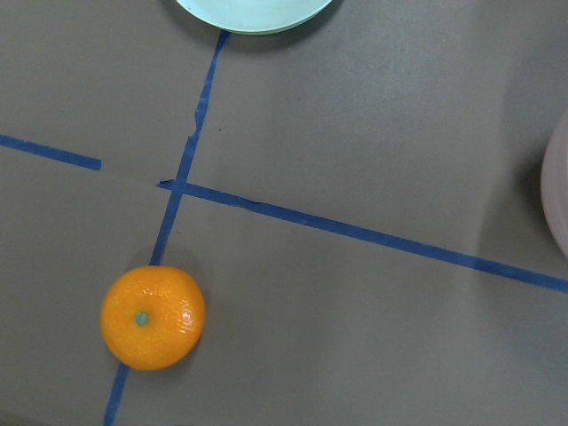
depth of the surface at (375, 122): 351mm
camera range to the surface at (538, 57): 350mm
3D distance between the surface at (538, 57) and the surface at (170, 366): 405mm
